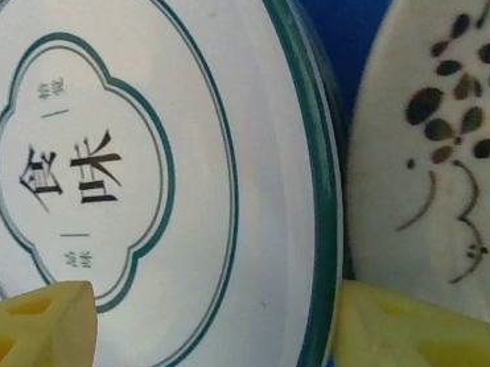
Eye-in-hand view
### which direction should the robot hand go, and how much, to face the plate seen at (103, 108) straight on
Answer in centimetres. Roughly is fine.
3 centimetres left, 1 centimetre up

### Report the distance the plate seen at (103, 108) lies ahead of the fingertips along the gripper's heading. Answer in centimetres. Roughly is fine.
5 centimetres

